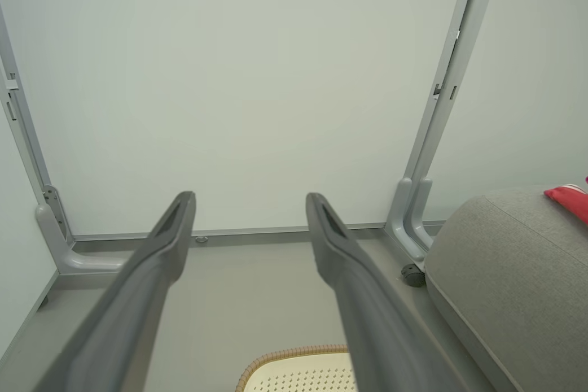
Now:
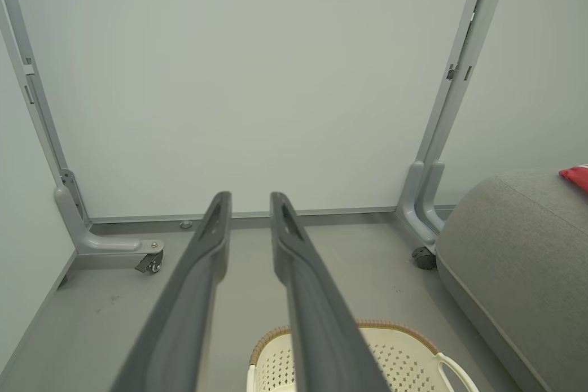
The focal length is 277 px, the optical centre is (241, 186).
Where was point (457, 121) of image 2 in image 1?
[444, 139]
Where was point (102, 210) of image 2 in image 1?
[86, 228]
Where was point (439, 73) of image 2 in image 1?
[427, 88]
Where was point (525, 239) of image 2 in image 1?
[513, 260]
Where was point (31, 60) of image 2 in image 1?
[15, 75]
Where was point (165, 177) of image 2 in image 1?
[152, 193]
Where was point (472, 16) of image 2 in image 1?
[457, 34]
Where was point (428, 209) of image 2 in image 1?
[417, 226]
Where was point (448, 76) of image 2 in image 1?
[435, 93]
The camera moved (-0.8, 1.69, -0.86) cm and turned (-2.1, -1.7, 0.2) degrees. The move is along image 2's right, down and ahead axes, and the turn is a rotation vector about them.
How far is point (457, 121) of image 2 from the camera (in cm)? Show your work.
In image 1: (444, 139)
Lens distortion: small
Without the rotation = (444, 139) rotated by (2.1, 1.7, -0.2) degrees = (458, 127)
Parallax in y = 127 - 121 = 6 px, too small to triangulate
Depth ~ 73.4 cm
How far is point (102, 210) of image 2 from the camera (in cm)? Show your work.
In image 1: (86, 228)
Lens distortion: small
Without the rotation = (86, 228) rotated by (2.1, 1.7, -0.2) degrees = (97, 218)
Parallax in y = 218 - 210 = 8 px, too small to triangulate
Depth ~ 77.5 cm
